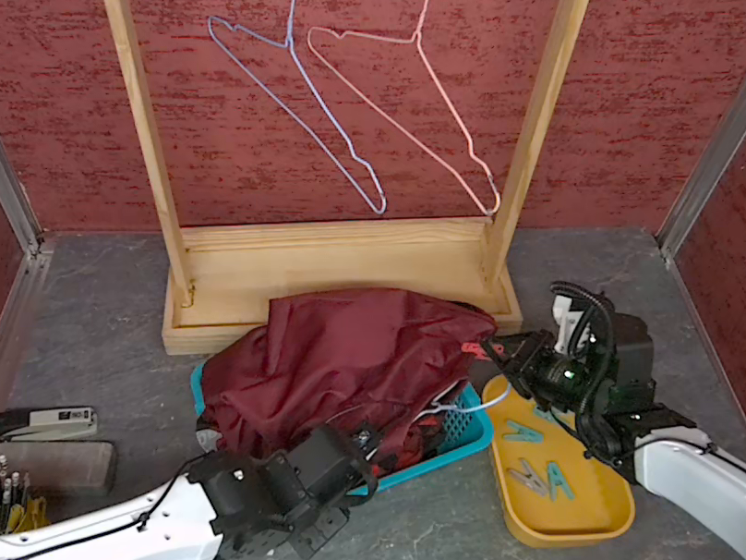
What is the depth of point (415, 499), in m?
0.921
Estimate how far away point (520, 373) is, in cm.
78.3
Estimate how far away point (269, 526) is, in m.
0.549
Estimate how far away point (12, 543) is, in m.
0.459
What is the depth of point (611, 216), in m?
1.228
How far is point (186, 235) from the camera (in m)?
1.173
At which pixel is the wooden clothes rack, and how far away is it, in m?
(211, 274), 1.179 m
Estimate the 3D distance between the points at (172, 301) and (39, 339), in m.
0.232
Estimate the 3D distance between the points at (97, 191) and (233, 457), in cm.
77.2
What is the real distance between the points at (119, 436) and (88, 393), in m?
0.101
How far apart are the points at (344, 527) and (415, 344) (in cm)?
26.8
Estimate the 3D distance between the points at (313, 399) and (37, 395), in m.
0.471
